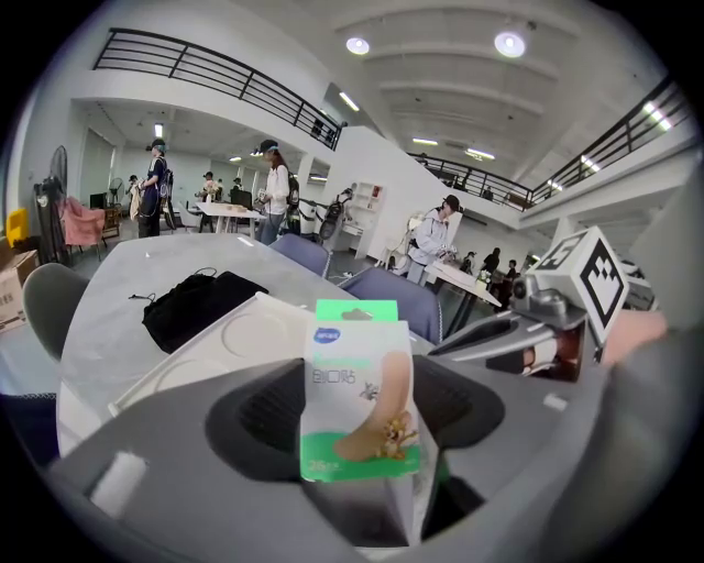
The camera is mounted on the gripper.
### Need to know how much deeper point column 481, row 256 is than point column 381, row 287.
~355.6 cm.

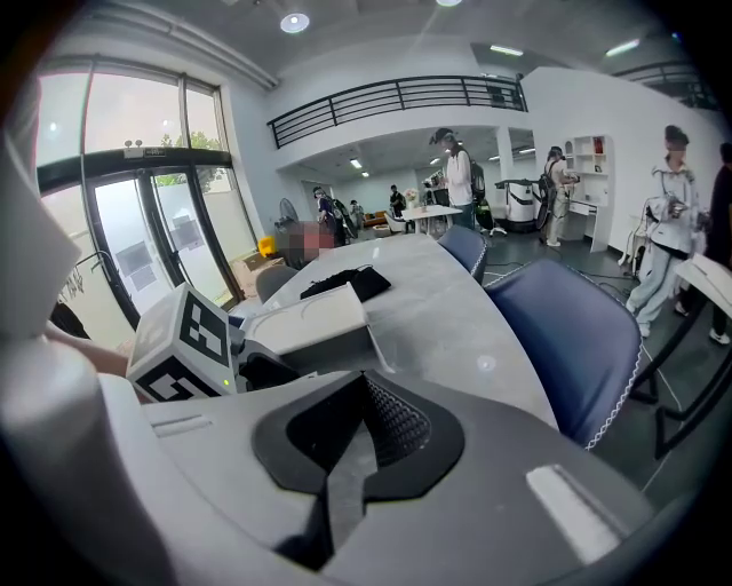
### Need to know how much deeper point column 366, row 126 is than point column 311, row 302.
~235.6 cm.

